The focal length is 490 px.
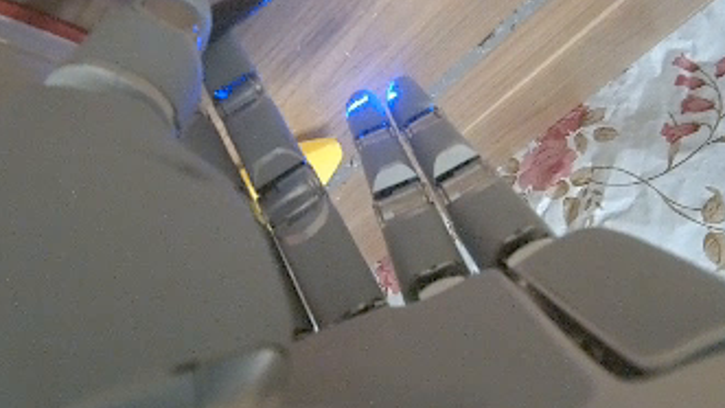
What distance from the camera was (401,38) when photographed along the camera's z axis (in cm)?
24.3

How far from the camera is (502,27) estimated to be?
0.288m

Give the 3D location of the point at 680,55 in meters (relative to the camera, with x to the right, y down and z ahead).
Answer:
(0.301, -0.130, 0.473)

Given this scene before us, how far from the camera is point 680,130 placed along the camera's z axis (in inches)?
17.90

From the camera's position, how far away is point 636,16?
38.9cm

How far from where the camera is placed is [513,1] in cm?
27.0

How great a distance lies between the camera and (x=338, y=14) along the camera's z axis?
0.205m

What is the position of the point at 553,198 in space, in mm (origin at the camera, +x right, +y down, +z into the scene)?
(192, -6, 504)

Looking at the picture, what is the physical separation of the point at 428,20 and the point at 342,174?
12.5cm

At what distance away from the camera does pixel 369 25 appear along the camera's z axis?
0.727 ft

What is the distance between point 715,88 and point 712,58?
3.0cm

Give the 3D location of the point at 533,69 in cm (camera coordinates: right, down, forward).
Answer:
(12.7, -9.3, 37.0)

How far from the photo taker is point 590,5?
328 millimetres

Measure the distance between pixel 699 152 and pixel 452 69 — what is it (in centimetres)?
28.3

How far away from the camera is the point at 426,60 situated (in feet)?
0.894

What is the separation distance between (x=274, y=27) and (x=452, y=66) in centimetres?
13.7
